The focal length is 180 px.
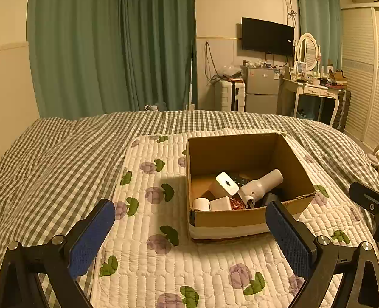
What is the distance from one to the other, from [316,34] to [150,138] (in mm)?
2672

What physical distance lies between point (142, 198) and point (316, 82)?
7.924ft

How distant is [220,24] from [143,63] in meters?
1.11

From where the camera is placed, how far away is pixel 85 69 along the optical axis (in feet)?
3.91

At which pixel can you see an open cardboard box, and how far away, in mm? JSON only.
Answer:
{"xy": [226, 218], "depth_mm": 254}

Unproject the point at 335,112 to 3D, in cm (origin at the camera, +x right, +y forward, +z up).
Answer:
(193.9, 181.5, 52.8)

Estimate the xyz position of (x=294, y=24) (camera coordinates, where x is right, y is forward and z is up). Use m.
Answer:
(1.429, 1.697, 1.732)

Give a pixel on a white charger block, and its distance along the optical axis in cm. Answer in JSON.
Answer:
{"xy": [226, 183], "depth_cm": 35.3}

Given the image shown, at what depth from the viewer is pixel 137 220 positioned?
32.5cm

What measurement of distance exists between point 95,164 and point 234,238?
1.164ft

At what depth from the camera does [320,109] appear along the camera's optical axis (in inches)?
83.08

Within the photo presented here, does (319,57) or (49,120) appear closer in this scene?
(49,120)

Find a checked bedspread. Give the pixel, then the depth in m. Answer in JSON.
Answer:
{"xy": [48, 159], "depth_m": 0.415}

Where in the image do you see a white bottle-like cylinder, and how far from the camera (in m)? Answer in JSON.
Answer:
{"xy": [261, 186], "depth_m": 0.343}

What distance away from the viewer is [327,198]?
1.093ft

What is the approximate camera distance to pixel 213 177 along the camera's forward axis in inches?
17.23

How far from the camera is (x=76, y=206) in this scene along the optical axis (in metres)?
0.29

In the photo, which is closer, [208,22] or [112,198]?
[112,198]

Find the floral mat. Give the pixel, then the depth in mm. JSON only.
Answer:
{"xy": [155, 258], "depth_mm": 264}

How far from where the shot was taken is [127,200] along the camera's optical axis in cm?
36.4

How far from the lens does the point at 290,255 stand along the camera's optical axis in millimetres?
72

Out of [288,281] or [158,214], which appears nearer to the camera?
[288,281]
